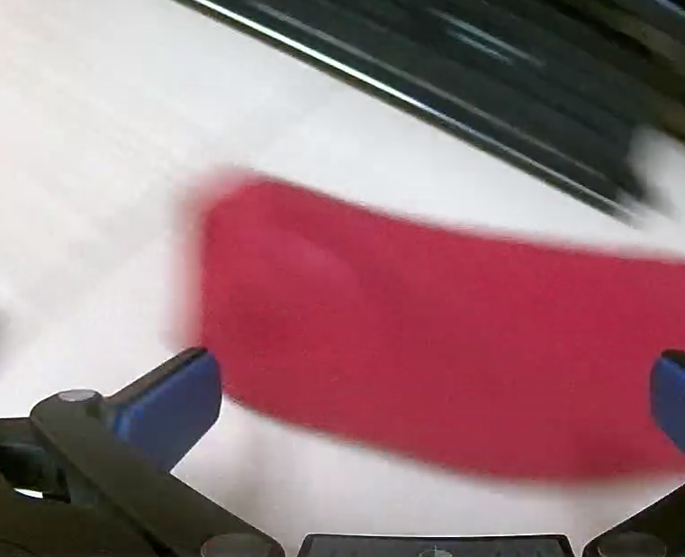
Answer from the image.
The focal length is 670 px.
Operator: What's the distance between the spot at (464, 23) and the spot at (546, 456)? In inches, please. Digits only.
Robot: 10.7
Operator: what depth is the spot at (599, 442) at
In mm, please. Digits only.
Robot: 262
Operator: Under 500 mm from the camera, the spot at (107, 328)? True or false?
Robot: true
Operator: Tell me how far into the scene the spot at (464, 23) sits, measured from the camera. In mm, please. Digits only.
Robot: 397
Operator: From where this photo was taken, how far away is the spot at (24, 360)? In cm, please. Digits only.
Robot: 21.1
